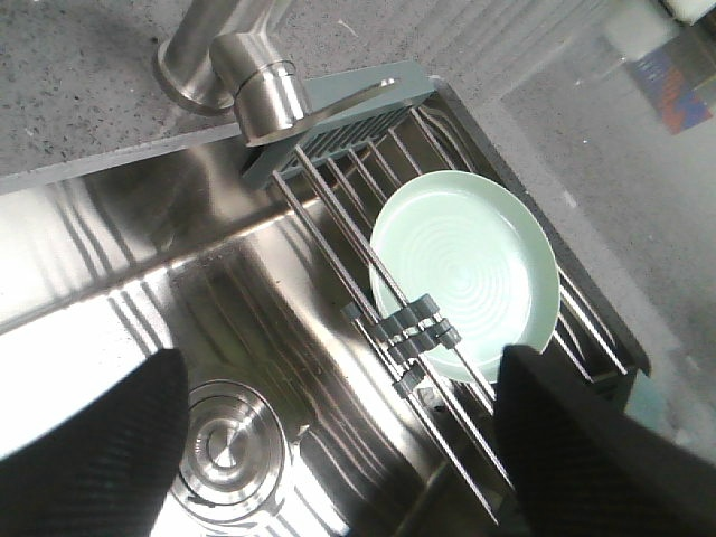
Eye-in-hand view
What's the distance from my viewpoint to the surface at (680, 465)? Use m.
0.074 meters
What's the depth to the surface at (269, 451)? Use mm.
480 millimeters
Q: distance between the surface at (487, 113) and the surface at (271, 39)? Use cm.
33.8 centimeters
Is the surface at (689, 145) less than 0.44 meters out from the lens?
nope
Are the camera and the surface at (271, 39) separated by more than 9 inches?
yep
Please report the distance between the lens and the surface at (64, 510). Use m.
0.067 meters
